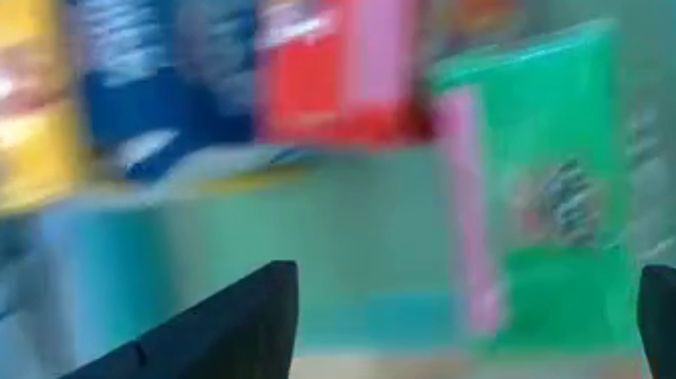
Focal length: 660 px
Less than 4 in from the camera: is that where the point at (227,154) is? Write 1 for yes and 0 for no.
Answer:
0
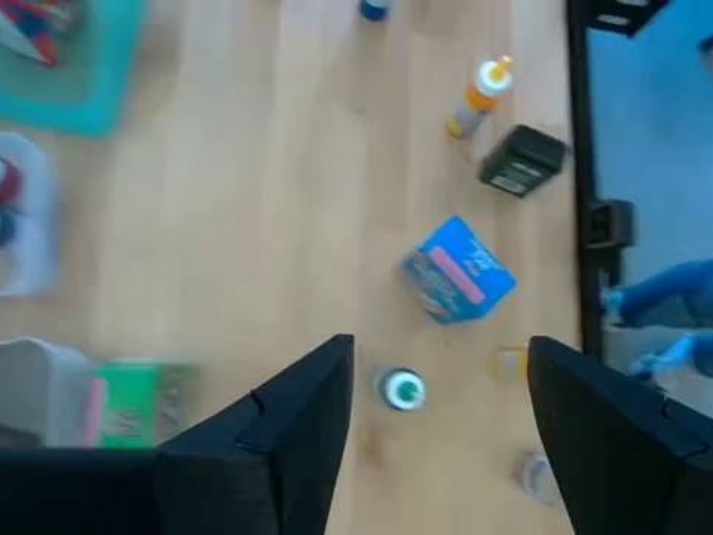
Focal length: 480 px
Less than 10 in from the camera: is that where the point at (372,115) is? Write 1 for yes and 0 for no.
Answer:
0
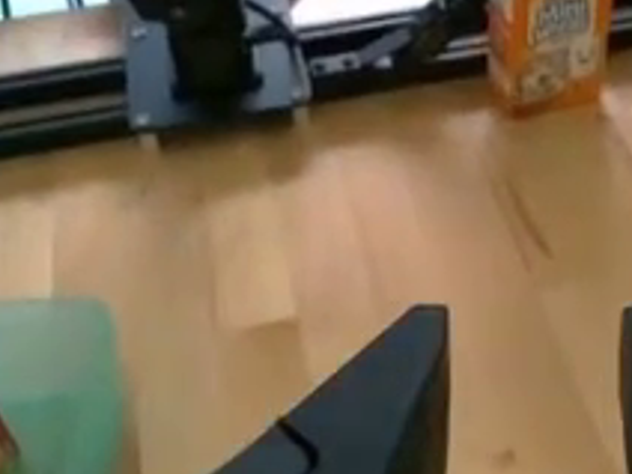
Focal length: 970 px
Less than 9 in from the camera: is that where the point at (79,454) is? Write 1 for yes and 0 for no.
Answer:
0
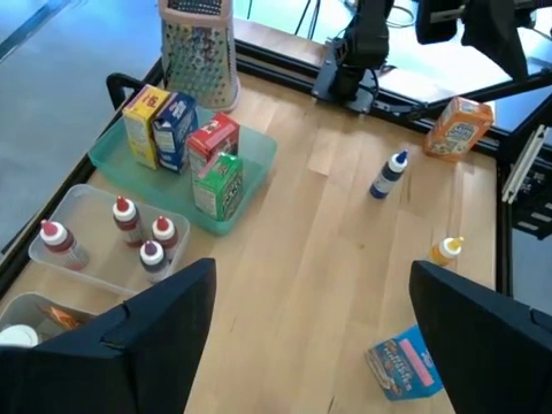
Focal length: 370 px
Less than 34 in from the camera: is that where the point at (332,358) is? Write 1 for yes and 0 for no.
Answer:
1
